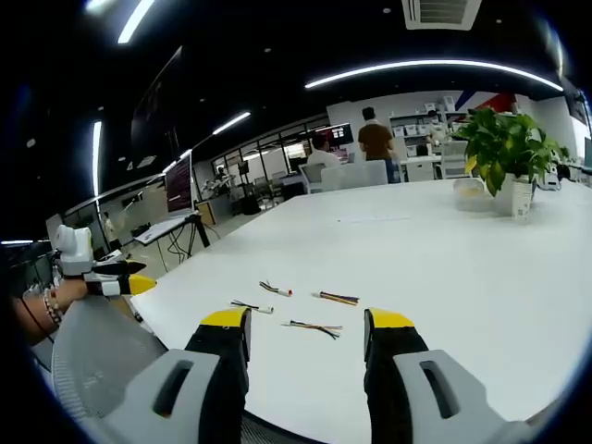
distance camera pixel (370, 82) 3.789 m
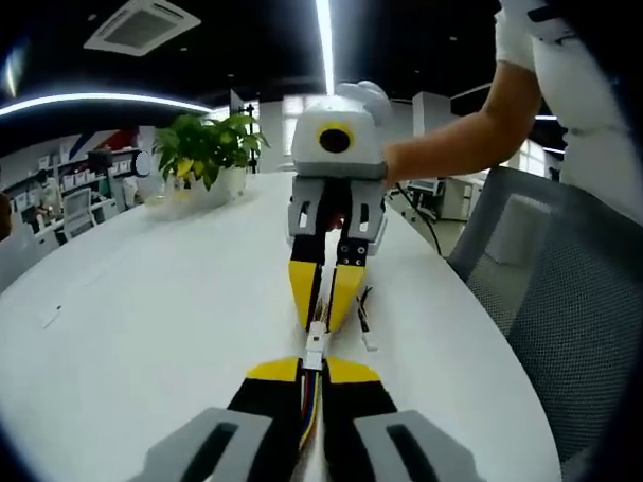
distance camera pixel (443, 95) 3.944 m
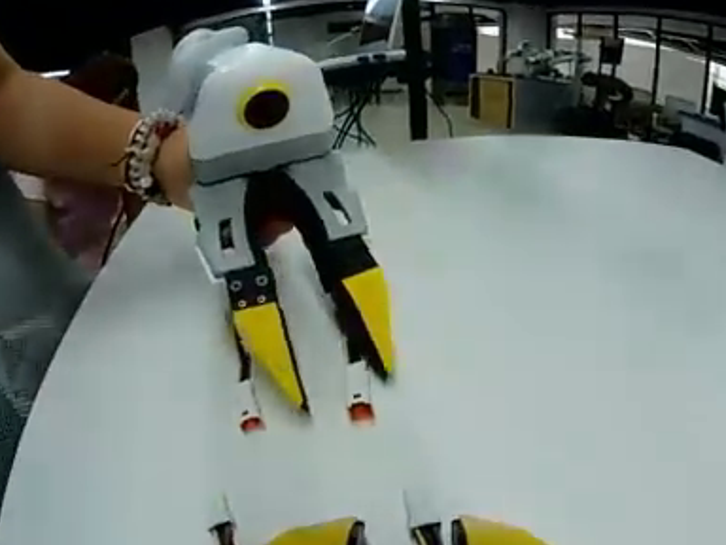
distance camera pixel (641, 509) 0.101 m
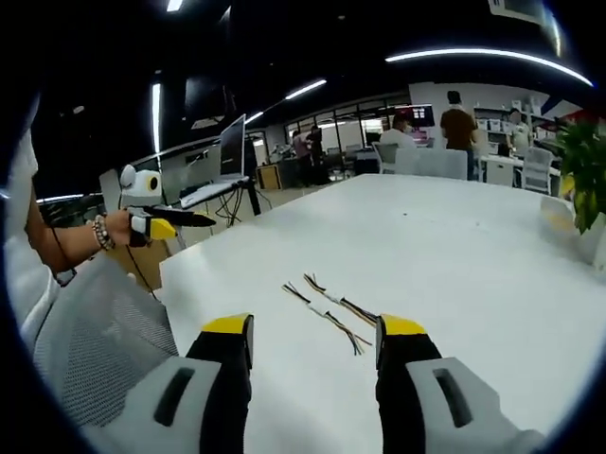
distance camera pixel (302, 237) 0.498 m
